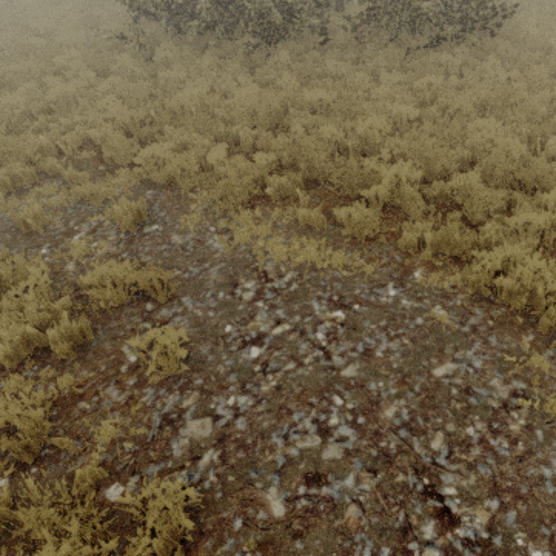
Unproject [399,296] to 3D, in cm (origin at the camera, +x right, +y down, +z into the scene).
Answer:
(152, 22, 595)

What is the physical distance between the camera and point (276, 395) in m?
5.22

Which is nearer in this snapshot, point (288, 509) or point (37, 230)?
point (288, 509)

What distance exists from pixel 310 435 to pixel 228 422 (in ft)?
2.70

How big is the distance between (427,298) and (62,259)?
5.05m

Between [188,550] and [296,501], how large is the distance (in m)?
0.91

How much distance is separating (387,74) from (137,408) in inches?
321

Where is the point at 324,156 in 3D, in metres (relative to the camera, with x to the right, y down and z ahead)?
(0.77, -1.97, 7.79)

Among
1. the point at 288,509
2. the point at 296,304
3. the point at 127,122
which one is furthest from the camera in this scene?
the point at 127,122

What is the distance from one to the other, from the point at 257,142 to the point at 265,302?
3.76 metres

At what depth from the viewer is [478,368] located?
502cm

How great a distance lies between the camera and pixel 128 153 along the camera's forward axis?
9.18 meters

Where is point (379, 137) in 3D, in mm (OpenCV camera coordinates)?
(1741, -2391, 8057)

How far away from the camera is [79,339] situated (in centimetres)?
615

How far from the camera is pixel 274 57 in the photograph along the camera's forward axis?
11.3 metres

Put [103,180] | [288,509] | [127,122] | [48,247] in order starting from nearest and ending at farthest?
1. [288,509]
2. [48,247]
3. [103,180]
4. [127,122]

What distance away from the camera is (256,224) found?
24.5 ft

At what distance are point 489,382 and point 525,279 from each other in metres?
1.33

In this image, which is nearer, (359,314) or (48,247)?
(359,314)

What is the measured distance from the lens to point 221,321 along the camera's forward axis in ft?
20.0

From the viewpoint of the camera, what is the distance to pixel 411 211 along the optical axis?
23.2ft

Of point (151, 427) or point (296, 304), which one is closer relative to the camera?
point (151, 427)

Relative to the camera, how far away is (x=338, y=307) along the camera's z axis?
598 cm
